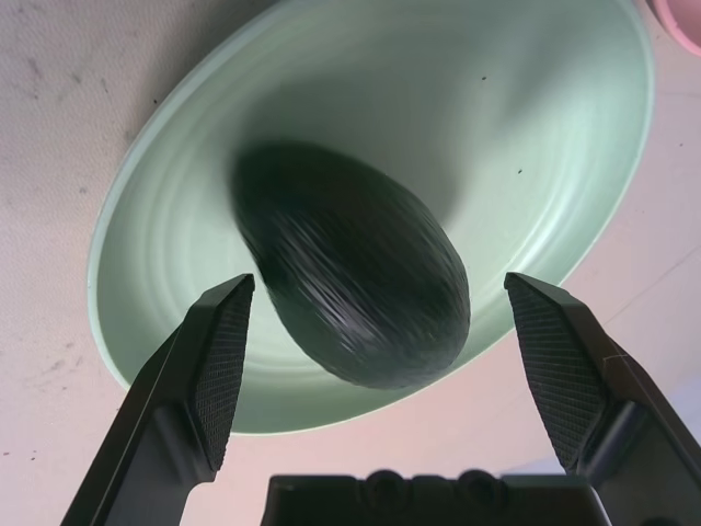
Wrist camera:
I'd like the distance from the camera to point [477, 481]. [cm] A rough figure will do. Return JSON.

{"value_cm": 6}

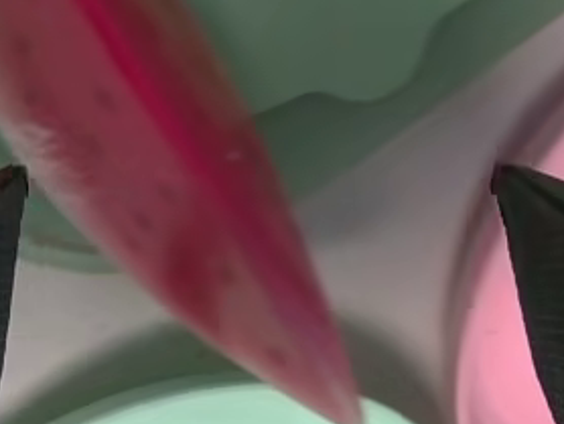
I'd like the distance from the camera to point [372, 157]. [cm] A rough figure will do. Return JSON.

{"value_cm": 22}

